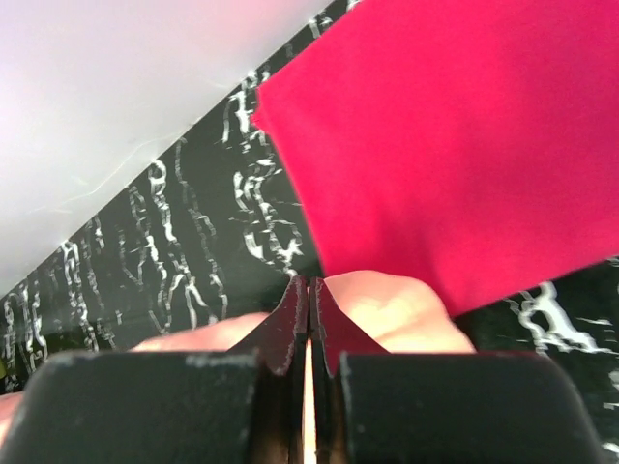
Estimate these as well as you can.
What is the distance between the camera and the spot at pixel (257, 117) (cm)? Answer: That's 29.6 centimetres.
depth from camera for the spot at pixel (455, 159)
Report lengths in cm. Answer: That's 21.0 centimetres.
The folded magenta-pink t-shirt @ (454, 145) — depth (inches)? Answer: Depth: 8.3 inches.
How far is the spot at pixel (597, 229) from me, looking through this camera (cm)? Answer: 17.5 centimetres.
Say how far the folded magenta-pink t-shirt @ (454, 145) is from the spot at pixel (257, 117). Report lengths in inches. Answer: Just about 6.1 inches.
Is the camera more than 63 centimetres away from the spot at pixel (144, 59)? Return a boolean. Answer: False
